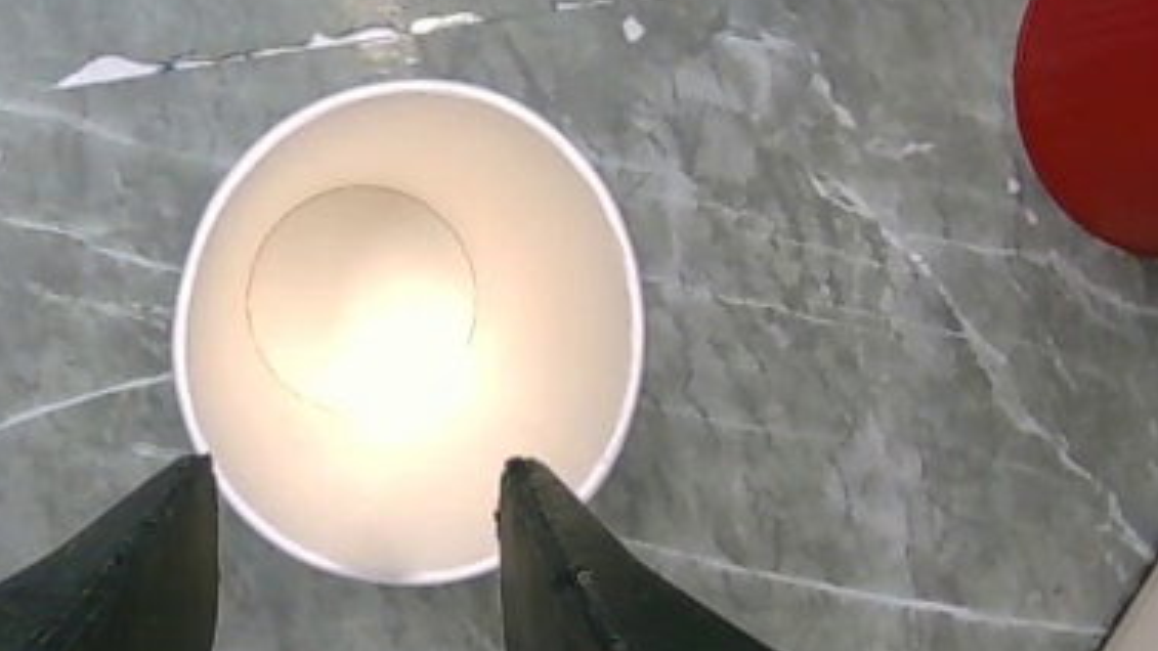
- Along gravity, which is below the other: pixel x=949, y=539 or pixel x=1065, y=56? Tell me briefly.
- The one that's lower is pixel x=949, y=539.
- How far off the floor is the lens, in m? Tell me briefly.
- The camera is 0.32m above the floor.
